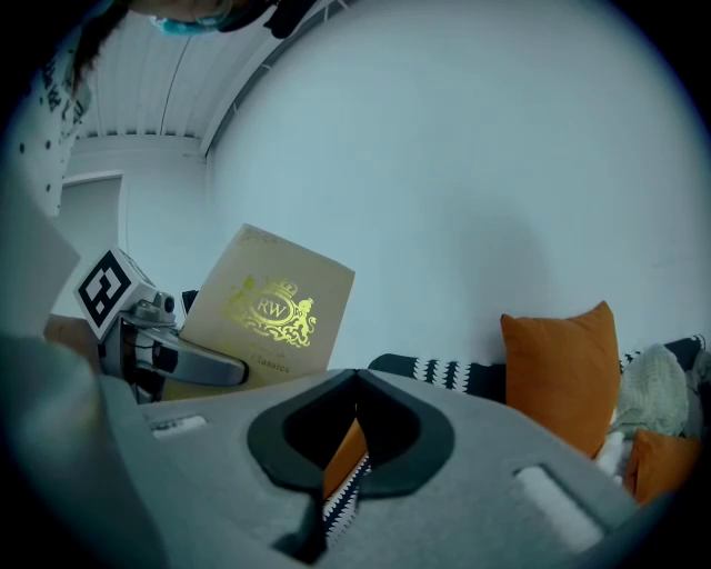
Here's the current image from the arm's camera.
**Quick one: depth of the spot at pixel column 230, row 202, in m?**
~1.147 meters

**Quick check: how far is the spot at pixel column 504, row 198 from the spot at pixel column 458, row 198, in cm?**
~12.7 centimeters

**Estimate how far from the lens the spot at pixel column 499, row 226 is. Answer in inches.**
~13.8 inches

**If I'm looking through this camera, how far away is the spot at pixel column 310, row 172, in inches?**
~25.4 inches

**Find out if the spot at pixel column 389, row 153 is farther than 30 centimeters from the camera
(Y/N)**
Y

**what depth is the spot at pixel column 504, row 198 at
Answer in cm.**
~32.5 centimeters

